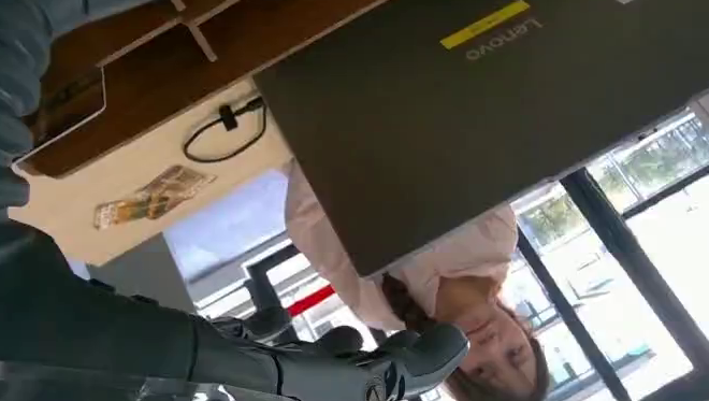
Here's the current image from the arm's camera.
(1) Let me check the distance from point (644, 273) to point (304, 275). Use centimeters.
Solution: 236.8 cm.
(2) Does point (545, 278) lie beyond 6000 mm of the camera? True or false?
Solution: False.
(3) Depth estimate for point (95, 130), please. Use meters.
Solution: 0.215 m.
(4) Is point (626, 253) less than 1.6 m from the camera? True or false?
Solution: False.
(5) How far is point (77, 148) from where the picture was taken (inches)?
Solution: 8.4 in.
